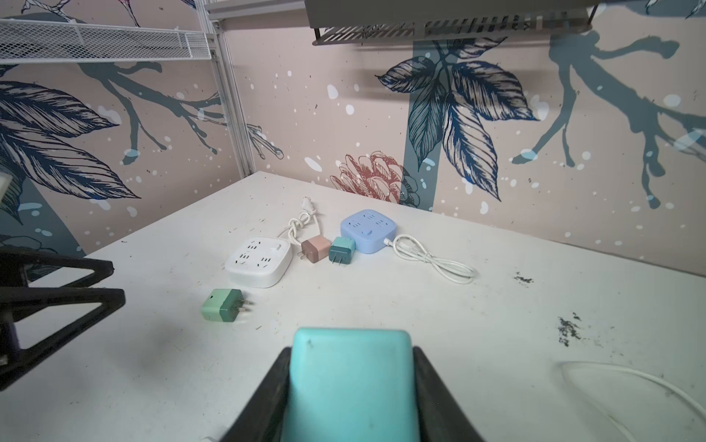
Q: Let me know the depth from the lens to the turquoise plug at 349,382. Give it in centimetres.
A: 7.5
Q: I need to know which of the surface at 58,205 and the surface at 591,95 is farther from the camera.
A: surface at 58,205
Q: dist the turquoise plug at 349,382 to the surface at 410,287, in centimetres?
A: 35.9
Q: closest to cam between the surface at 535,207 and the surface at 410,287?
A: surface at 410,287
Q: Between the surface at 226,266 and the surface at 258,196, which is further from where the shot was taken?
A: surface at 258,196
